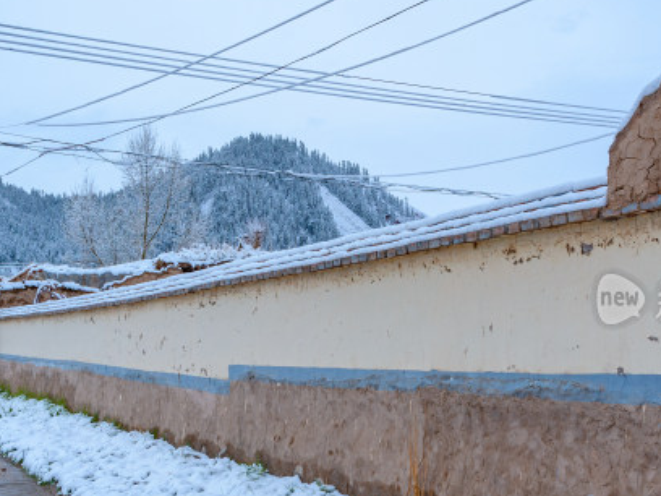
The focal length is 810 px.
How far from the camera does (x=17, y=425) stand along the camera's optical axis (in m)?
14.3

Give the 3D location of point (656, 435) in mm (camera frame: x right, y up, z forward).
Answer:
(1831, -1054, 4555)

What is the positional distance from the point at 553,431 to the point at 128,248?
46.7 metres

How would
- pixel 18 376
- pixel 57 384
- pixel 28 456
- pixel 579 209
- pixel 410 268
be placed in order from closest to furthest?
pixel 579 209 → pixel 410 268 → pixel 28 456 → pixel 57 384 → pixel 18 376

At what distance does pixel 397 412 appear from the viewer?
6649 mm

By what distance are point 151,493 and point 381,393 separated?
9.72 feet

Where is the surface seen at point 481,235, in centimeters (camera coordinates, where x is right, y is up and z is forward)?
(105, 8, 570)

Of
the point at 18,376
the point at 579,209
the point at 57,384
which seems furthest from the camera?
the point at 18,376

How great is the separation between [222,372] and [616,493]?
579 centimetres

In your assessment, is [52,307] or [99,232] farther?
[99,232]

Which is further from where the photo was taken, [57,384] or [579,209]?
[57,384]

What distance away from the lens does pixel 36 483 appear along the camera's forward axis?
9777mm

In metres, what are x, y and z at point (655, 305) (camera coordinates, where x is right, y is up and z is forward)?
(1.85, -0.33, 4.66)

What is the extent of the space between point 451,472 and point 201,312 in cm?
529

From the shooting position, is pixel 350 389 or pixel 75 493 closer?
pixel 350 389

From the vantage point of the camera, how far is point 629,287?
4.80m

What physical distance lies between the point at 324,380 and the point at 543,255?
2979 mm

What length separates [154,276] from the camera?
78.3 feet

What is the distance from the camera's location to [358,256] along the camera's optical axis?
7.18 m

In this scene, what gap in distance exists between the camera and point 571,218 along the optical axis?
5.04 meters

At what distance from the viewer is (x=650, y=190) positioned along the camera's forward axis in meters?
4.71

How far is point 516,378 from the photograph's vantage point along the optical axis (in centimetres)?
550

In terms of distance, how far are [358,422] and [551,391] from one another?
7.60 ft
